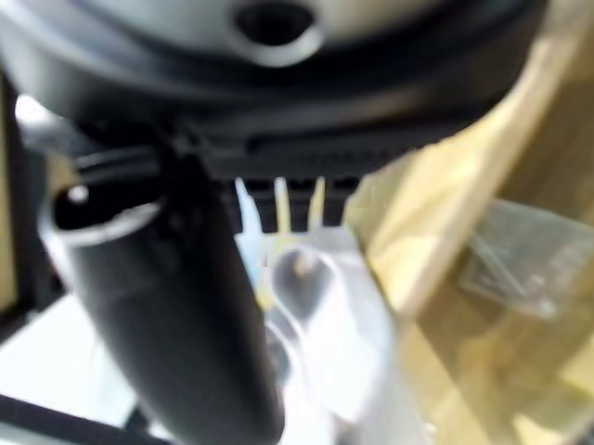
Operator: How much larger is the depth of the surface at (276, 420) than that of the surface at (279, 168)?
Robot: 2.4 centimeters
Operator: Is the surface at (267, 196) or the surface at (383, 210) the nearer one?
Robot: The surface at (267, 196)
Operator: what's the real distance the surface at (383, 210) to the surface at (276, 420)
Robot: 17.2 centimeters
